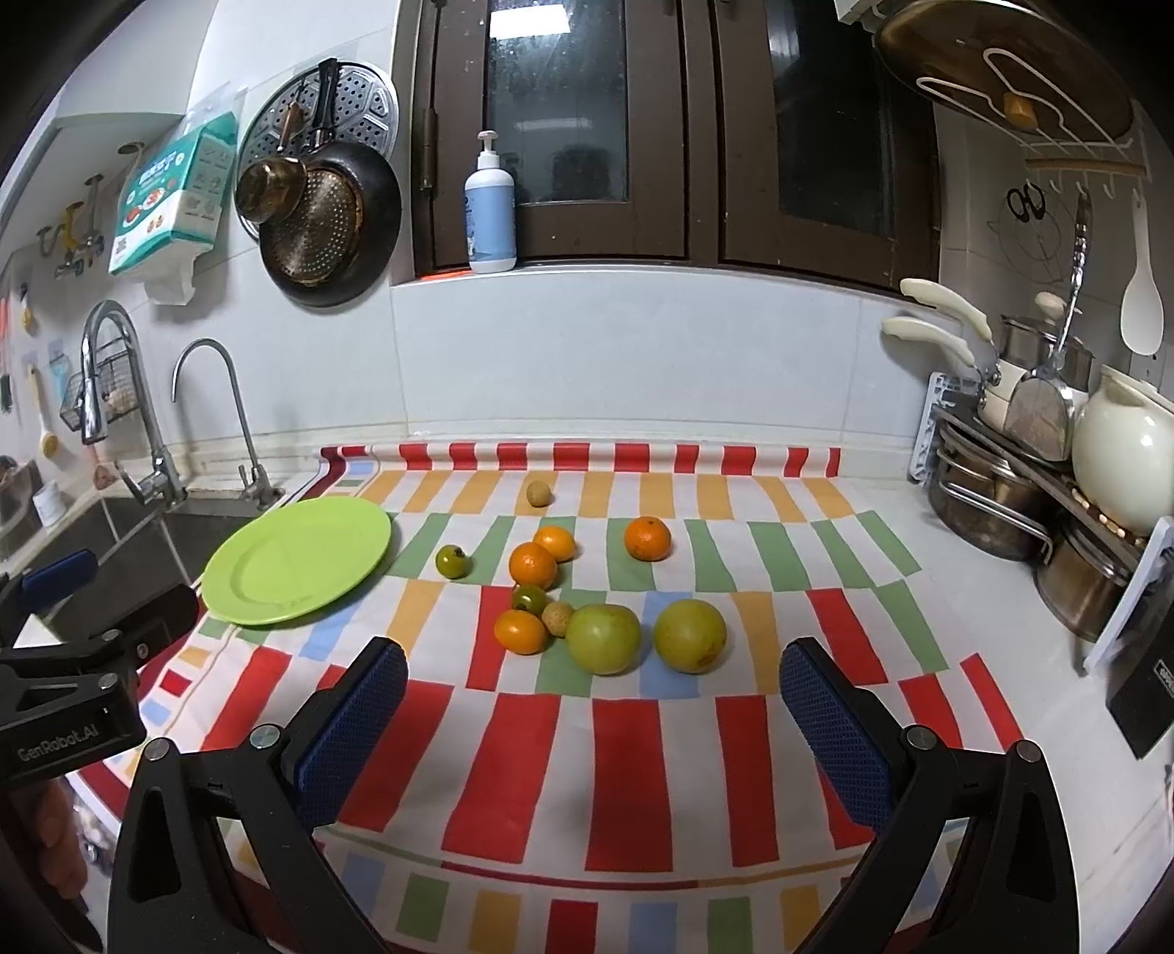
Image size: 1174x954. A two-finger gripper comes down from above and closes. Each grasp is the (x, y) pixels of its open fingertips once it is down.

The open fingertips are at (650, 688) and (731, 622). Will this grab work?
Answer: Yes

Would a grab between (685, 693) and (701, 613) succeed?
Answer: Yes

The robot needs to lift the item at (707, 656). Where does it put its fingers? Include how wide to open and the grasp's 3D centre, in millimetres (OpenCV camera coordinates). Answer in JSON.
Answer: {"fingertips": [[651, 613], [725, 686]], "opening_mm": 83, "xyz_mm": [63, 98, 295]}

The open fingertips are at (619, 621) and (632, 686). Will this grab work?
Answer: Yes

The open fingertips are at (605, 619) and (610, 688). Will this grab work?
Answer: Yes

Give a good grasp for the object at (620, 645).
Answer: [[561, 626], [651, 673]]

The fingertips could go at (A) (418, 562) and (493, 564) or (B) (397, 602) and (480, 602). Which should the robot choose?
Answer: A

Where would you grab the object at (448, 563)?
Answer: [[422, 569], [485, 564]]

